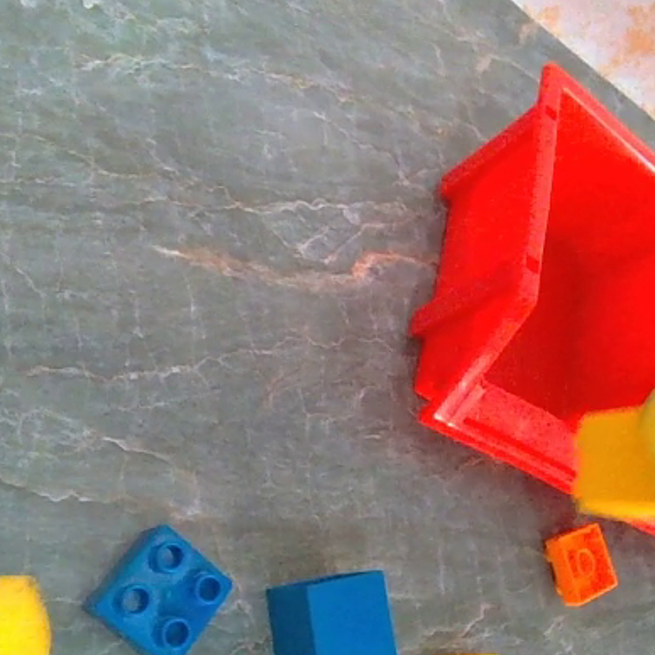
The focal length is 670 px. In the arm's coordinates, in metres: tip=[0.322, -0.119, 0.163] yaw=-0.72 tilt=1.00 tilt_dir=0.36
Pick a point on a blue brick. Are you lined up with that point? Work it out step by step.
Blue brick: pixel (161, 594)
Spot straight below the gripper: (104, 620)
Error right in the picture ≈ 0.016 m
Error up in the picture ≈ 0.007 m
Picture right, in the arm's axes = (cos(yaw), sin(yaw)) = (cos(-0.72), sin(-0.72)) = (0.752, -0.659)
Picture up, in the arm's axes = (-sin(yaw), cos(yaw)) = (0.659, 0.752)
Move = error right × picture right + error up × picture up = 0.016 × (0.752, -0.659) + 0.007 × (0.659, 0.752) = (0.017, -0.005) m
Target = tip + move = (0.322, -0.119) + (0.017, -0.005) = (0.339, -0.124) m
Length of the move = √(0.017² + (-0.005)²) = 0.018 m
Lined up (within 0.02 m)? 0.018 < 0.02, so yes
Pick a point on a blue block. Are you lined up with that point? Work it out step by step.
Blue block: pixel (335, 647)
Spot straight below the gripper: (104, 620)
Error right in the picture ≈ 0.072 m
Error up in the picture ≈ -0.009 m
Picture right, in the arm's axes = (cos(yaw), sin(yaw)) = (cos(-0.72), sin(-0.72)) = (0.752, -0.659)
Picture up, in the arm's axes = (-sin(yaw), cos(yaw)) = (0.659, 0.752)
Move = error right × picture right + error up × picture up = 0.072 × (0.752, -0.659) + (-0.009) × (0.659, 0.752) = (0.048, -0.054) m
Target = tip + move = (0.322, -0.119) + (0.048, -0.054) = (0.370, -0.173) m
Length of the move = √(0.048² + (-0.054)²) = 0.072 m
Lined up (within 0.02 m)? 0.072 ≥ 0.02, so no
